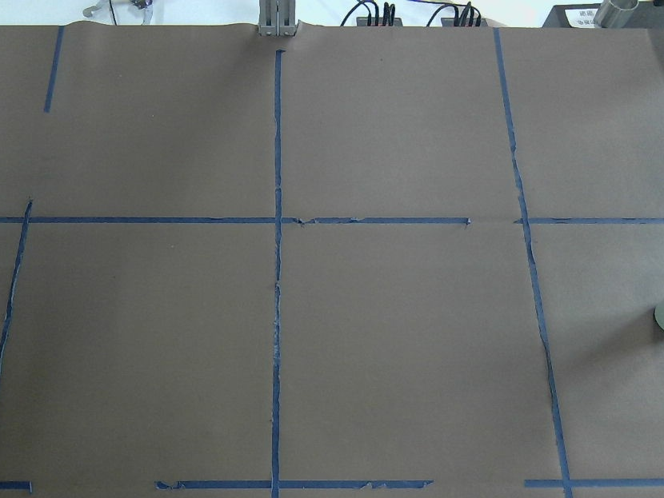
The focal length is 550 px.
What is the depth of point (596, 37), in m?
1.033
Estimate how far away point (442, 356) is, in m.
0.823
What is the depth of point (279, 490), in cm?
75.7
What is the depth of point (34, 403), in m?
0.792
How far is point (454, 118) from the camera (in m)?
0.970
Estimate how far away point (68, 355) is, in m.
0.819
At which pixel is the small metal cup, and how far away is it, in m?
(611, 13), 1.075 m
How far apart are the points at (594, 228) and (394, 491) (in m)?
0.533
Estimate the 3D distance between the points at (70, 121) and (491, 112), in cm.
73.4
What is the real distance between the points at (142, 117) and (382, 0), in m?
0.545
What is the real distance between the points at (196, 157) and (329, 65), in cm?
30.5
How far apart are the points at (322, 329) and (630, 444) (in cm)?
46.2
